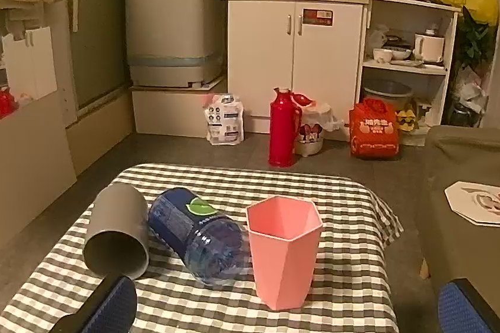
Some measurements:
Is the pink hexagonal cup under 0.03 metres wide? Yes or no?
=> No
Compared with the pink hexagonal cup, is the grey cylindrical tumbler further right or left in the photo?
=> Left
